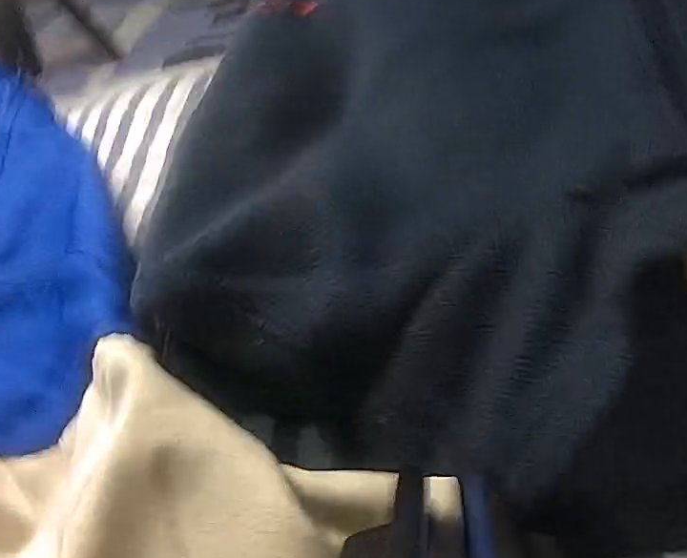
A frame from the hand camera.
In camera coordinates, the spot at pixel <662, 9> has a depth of 18 cm.
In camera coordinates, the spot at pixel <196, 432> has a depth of 15 cm.
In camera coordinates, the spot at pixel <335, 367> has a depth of 16 cm.
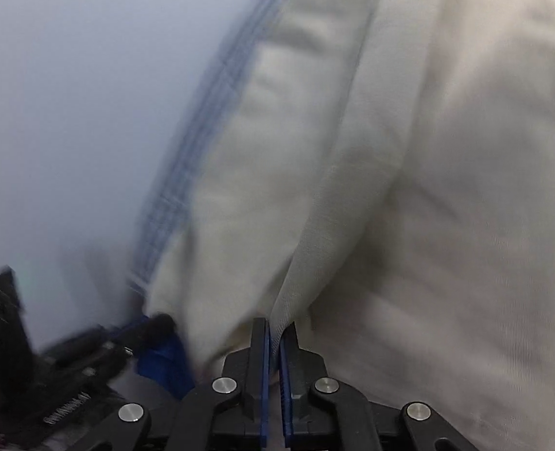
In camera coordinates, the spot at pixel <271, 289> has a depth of 15 cm.
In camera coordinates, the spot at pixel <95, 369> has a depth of 14 cm.
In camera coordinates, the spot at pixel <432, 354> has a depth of 11 cm.
